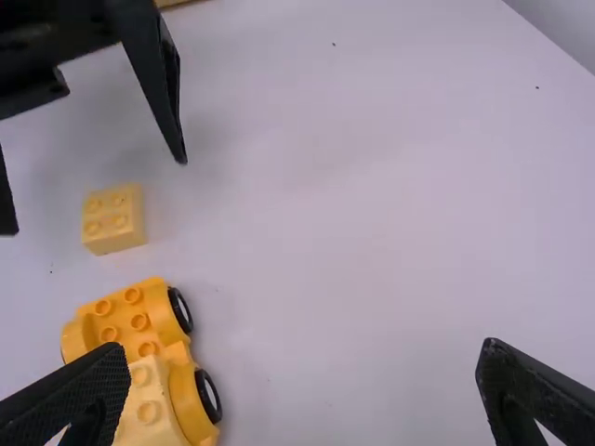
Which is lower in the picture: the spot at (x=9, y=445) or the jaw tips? The spot at (x=9, y=445) is lower in the picture.
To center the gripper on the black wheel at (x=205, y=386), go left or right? My answer: left.
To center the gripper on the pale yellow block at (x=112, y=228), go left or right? My answer: left.
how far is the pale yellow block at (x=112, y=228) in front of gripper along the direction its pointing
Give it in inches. Still 5.1 inches.
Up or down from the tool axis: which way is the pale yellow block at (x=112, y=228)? Shift down.
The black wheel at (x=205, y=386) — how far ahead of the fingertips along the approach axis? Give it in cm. Roughly 5.9 centimeters ahead of the tips.
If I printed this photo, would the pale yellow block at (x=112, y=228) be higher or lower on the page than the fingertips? The pale yellow block at (x=112, y=228) is higher in the photo.
